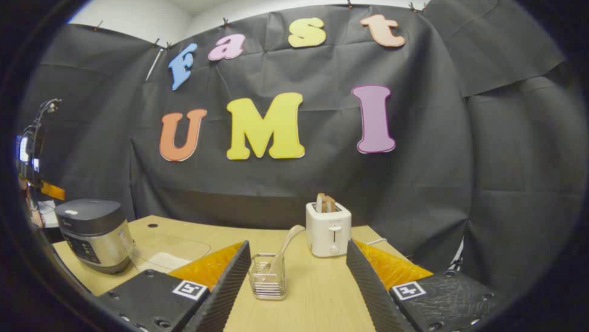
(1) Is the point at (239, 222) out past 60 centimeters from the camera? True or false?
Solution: True
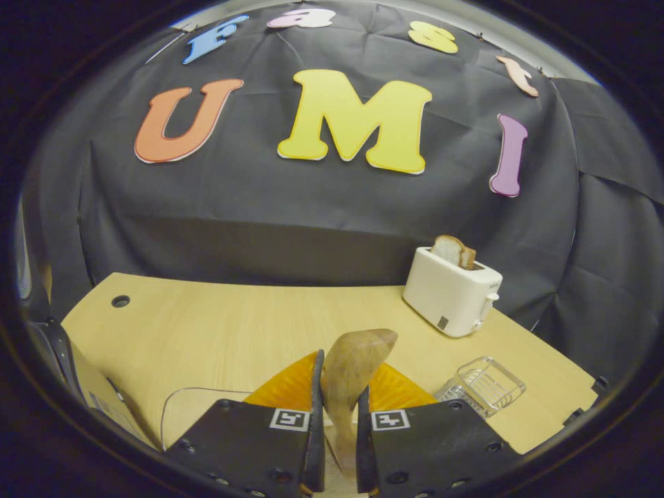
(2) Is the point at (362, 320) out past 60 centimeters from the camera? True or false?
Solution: False
